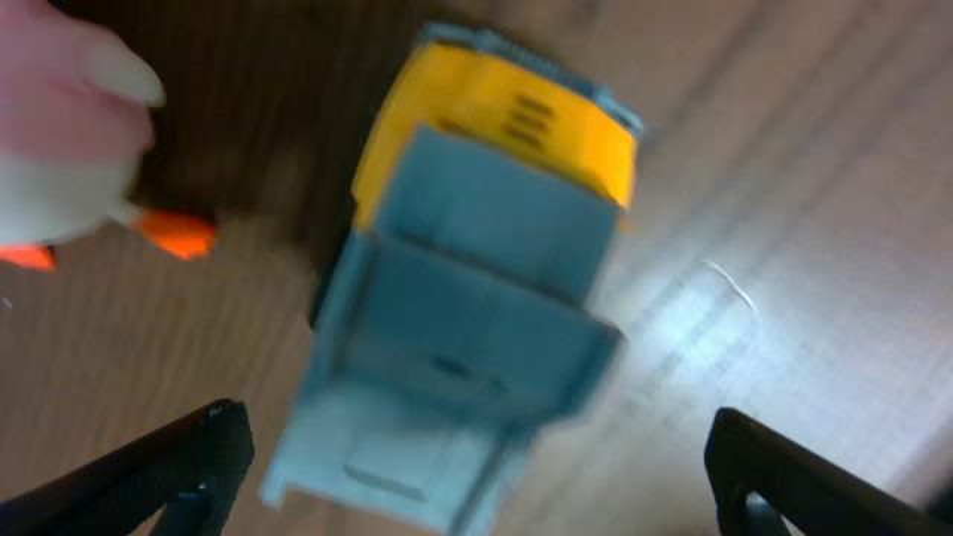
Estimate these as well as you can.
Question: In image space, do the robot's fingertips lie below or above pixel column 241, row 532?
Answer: In the image, the robot's fingertips are above pixel column 241, row 532.

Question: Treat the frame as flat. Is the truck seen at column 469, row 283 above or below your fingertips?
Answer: The truck seen at column 469, row 283 appears above the fingertips in the frame.

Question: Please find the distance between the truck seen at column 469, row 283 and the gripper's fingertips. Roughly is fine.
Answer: Looks like 0.04 metres.

